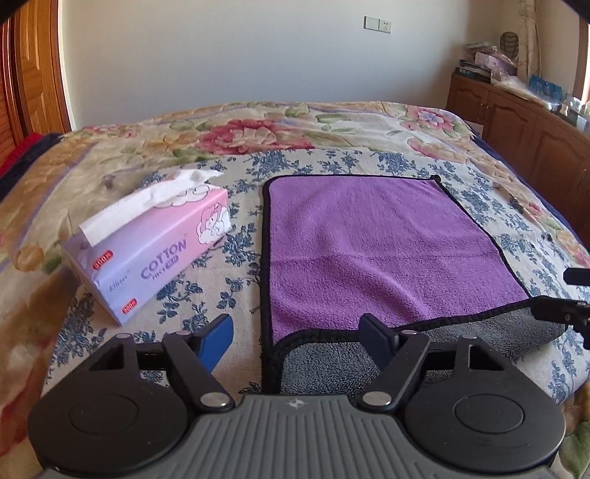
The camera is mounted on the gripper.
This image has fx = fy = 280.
Operator: Check whether the distance from the camera to the floral bedspread at pixel <332, 129> is below 300 mm.
Options: No | Yes
Robot: No
Operator: In terms of distance from the camera, does the purple towel at pixel <368, 235> exceed the grey underside at pixel <332, 364>?
Options: No | Yes
Robot: Yes
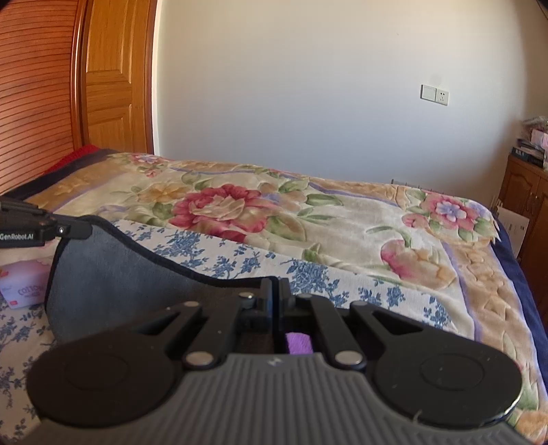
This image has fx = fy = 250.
Operator: Check whether the distance from the camera to point <174, 134> is below 3000 mm.
Options: Yes | No
Robot: Yes
Operator: In terms of distance from the camera, does point <325, 22> exceed point <126, 210>?
Options: No | Yes
Robot: Yes
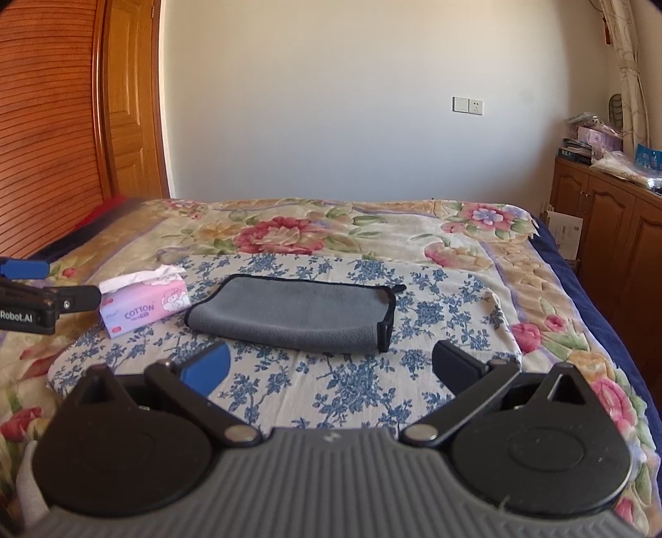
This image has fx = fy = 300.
Operator: Check whether the distance from the camera to the pink tissue box at pixel <143, 306> is below 300 mm.
Options: Yes | No
Robot: No
Operator: In terms of distance from the camera, does the floral bedspread at pixel <290, 232> exceed the blue-flowered pillow at pixel <344, 381>?
Options: No | Yes
Robot: Yes
